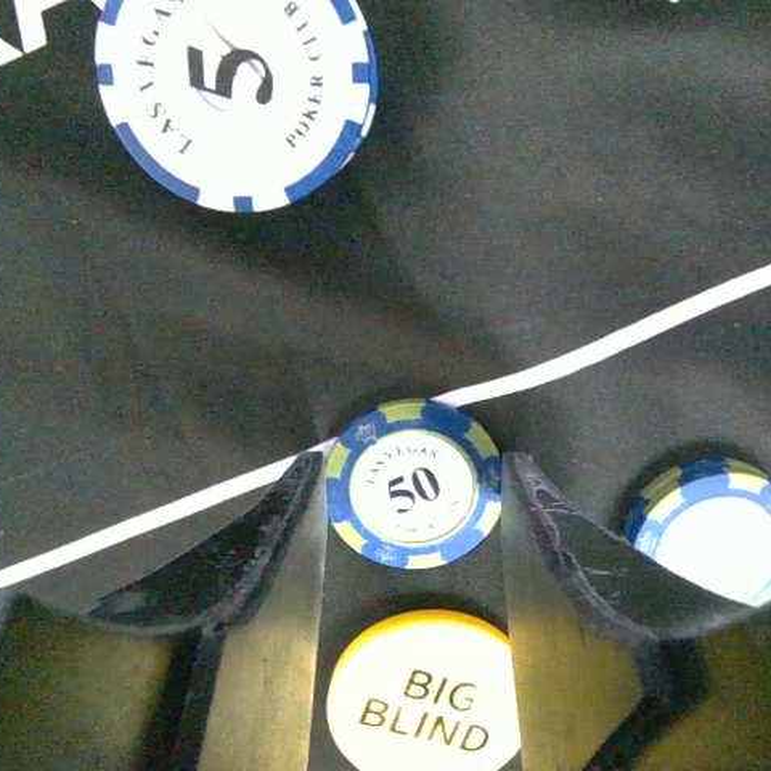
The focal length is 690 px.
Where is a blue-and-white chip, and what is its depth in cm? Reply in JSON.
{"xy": [238, 79], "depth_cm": 10.2}
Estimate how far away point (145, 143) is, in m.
0.104
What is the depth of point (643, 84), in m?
0.132
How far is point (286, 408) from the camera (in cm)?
14.8
